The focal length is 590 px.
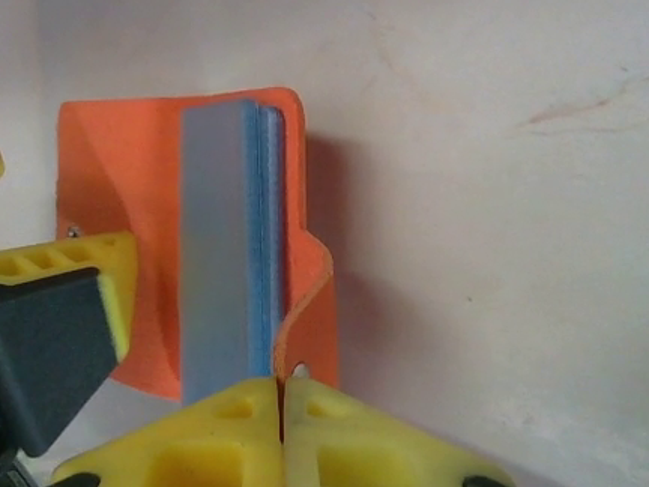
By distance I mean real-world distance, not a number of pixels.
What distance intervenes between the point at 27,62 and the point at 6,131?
0.066 metres

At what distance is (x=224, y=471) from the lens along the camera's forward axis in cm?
7.5

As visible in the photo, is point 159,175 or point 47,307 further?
point 159,175

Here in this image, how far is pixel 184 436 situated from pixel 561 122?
80mm

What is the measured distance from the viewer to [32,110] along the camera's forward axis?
314mm

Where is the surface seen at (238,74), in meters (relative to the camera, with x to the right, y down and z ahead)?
(-0.026, -0.050, 0.171)

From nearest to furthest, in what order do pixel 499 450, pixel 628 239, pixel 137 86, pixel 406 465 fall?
pixel 406 465 → pixel 628 239 → pixel 499 450 → pixel 137 86

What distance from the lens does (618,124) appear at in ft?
0.322

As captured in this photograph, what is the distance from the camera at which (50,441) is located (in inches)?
6.60

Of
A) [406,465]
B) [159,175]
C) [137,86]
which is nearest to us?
[406,465]

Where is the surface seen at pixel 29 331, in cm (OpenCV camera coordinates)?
(-7.6, 2.3, 14.8)

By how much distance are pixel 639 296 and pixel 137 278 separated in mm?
142

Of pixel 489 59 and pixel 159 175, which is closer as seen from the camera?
pixel 489 59

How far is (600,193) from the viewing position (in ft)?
0.334

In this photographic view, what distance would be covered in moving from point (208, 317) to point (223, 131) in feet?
0.150

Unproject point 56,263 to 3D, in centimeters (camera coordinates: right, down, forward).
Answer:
(-7.8, 0.6, 16.5)

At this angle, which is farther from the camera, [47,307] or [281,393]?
[47,307]

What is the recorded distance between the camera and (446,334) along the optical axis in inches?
5.06

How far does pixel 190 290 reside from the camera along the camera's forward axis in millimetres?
150

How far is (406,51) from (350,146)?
0.086ft

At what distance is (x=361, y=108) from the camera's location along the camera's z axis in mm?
137

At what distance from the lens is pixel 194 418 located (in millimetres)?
78

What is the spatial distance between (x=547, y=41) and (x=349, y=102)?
49mm
